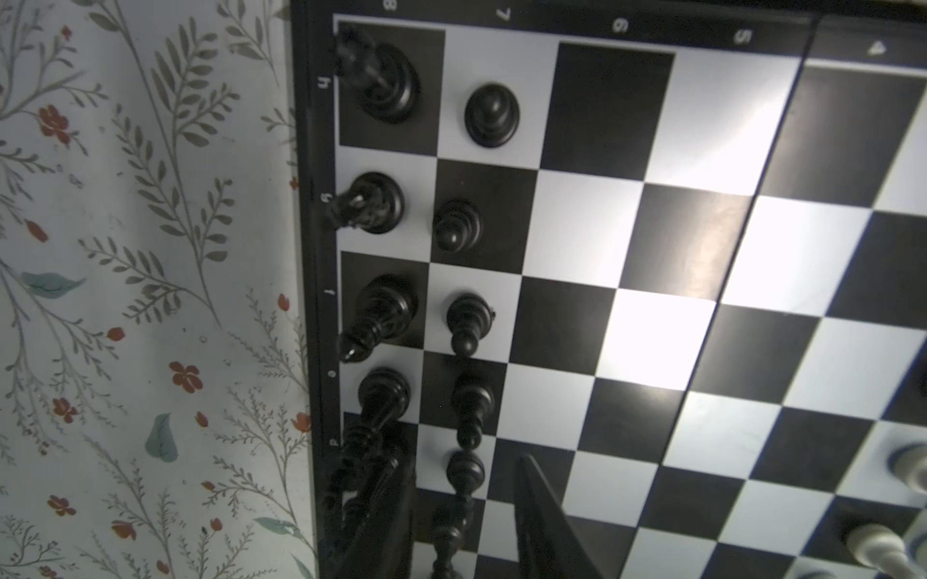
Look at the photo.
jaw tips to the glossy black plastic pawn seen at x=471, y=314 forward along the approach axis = 0.030 meters
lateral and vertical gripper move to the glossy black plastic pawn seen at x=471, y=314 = Right 0.004 meters, then up 0.033 meters
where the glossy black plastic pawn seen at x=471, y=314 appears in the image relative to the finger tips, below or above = Above
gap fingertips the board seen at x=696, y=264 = 0.096 meters
